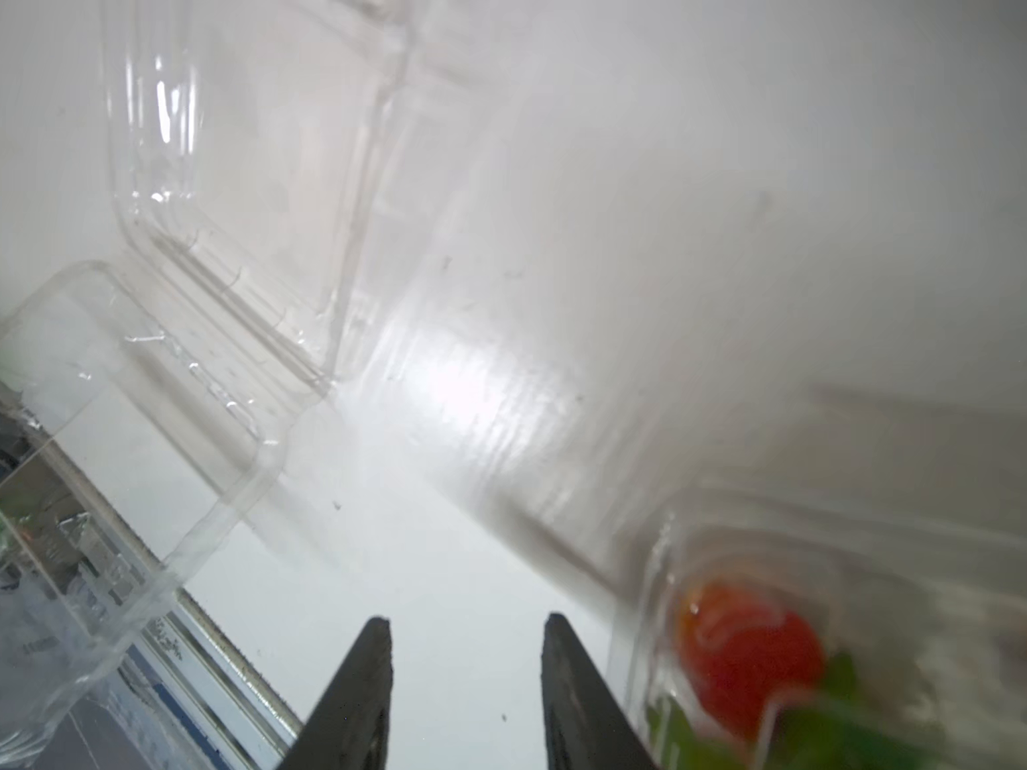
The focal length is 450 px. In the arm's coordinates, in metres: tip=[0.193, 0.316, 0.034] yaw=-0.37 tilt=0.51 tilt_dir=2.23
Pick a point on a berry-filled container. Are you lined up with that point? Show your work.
Berry-filled container: at (845, 619)
Going straight down, the gripper lands at: (498, 571)
Error right in the picture ≈ 0.072 m
Error up in the picture ≈ 0.010 m, ignoring height (the point only appears below the landing spot because of the viewpoint)
Picture right, in the arm's axes = (cos(yaw), sin(yaw)) = (cos(-0.37), sin(-0.37)) = (0.932, -0.362)
Picture up, in the arm's axes = (-sin(yaw), cos(yaw)) = (0.362, 0.932)
Move = error right × picture right + error up × picture up = 0.072 × (0.932, -0.362) + 0.010 × (0.362, 0.932) = (0.071, -0.017) m
Goal = tip + move = (0.193, 0.316) + (0.071, -0.017) = (0.264, 0.299) m
Distance to move = √(0.071² + (-0.017)²) = 0.073 m
Lined up (within 0.02 m)? 0.073 ≥ 0.02, so no
